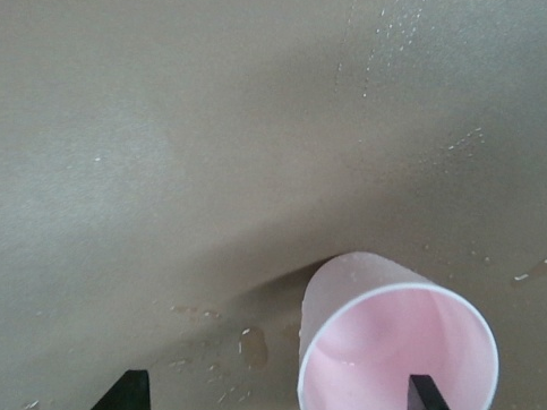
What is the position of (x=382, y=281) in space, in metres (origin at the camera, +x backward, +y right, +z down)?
(-0.166, 0.042, 0.030)

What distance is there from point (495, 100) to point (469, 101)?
0.047ft

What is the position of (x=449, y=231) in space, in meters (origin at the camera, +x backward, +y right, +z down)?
(-0.235, 0.097, 0.015)

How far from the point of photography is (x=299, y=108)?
222 millimetres

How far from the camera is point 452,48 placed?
0.717ft

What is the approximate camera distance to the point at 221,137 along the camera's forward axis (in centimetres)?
22.3

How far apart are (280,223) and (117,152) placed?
0.088 meters

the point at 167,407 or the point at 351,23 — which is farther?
the point at 167,407

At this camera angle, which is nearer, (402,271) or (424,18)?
(402,271)

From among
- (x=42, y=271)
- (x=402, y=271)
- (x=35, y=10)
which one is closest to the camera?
(x=402, y=271)

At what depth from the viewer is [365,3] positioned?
214mm

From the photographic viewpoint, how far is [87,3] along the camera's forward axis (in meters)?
0.212

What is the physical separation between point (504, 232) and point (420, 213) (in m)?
0.051

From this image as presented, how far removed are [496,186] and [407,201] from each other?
0.051 m

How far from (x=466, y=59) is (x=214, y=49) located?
0.411 feet

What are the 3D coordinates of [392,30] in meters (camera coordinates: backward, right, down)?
(-0.216, 0.059, -0.086)

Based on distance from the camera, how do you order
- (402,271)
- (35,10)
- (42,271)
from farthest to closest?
(42,271), (35,10), (402,271)

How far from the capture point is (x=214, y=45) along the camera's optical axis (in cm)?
21.6

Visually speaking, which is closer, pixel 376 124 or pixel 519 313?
pixel 376 124

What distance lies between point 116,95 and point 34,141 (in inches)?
1.78

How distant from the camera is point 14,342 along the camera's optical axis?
0.782 ft

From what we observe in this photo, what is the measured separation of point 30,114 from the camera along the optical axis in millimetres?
219

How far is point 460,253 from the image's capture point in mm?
237
